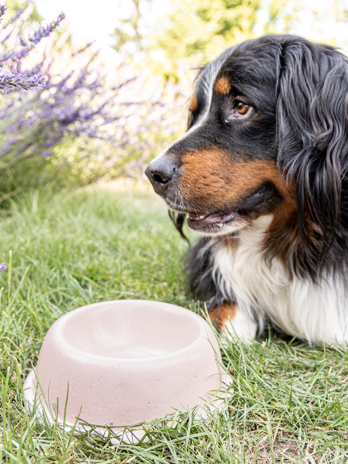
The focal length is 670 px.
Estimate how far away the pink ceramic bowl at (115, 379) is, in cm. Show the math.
Opposite edges: (25, 380), (231, 380)
Actual size ≈ 18.2 cm
Apparent size = 231 - 25 = 206 px
Depth = focal length × actual size / apparent size = 670 × 18.2 / 206 = 59.2 cm
